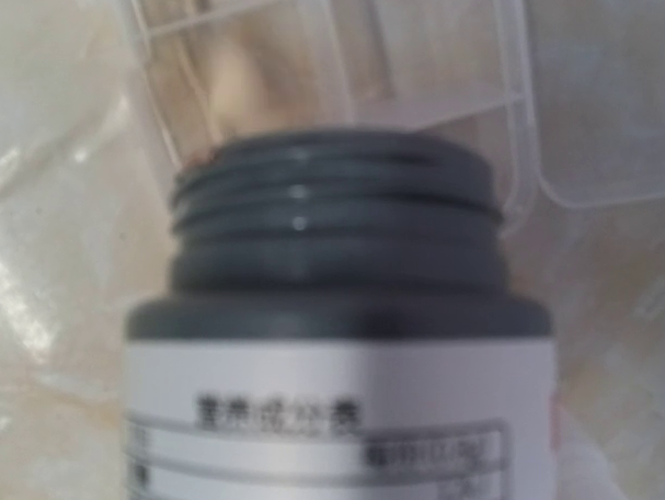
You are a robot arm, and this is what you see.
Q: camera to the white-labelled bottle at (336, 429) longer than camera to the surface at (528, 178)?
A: No
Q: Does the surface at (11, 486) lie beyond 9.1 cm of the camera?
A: Yes
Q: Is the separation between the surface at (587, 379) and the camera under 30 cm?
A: Yes
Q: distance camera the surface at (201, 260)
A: Around 6.4 cm
